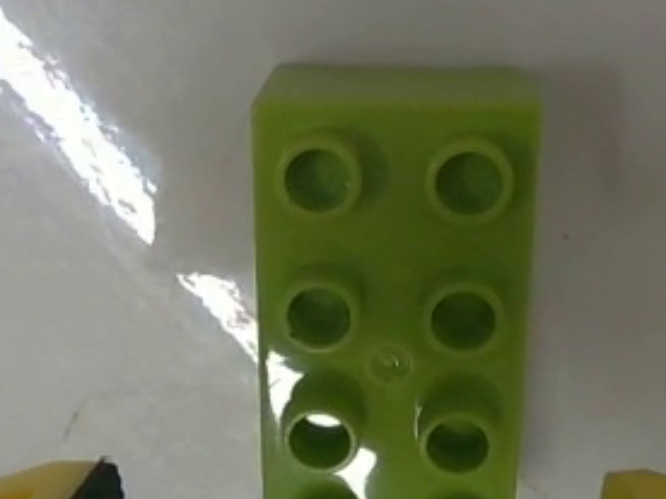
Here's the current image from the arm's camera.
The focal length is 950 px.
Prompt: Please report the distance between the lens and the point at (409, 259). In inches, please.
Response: About 4.3 in.

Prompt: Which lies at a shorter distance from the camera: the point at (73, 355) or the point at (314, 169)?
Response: The point at (314, 169).

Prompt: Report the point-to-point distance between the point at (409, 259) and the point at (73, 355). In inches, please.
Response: About 2.2 in.

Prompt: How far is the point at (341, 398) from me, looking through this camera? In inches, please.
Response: About 4.6 in.

